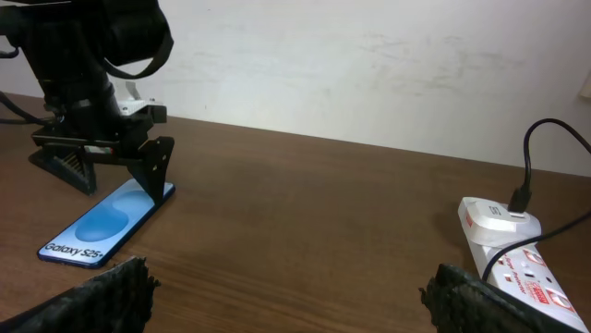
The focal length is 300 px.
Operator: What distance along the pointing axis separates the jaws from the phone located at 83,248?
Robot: 18 cm along the approach axis.
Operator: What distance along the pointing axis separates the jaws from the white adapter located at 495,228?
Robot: 19 cm along the approach axis.
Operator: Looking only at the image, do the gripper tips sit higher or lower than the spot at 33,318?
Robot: In the image, the gripper tips appear higher than the spot at 33,318.
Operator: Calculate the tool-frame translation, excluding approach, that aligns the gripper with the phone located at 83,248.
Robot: The alignment correction needed for the phone located at 83,248 in gripper coordinates is 23 cm to the left and 14 cm down.
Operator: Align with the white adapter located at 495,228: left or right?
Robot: Right, that's it.
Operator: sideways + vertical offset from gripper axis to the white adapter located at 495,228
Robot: Go 21 cm to the right and 12 cm down.
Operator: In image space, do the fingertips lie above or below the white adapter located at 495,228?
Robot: In the picture, the fingertips are below the white adapter located at 495,228.
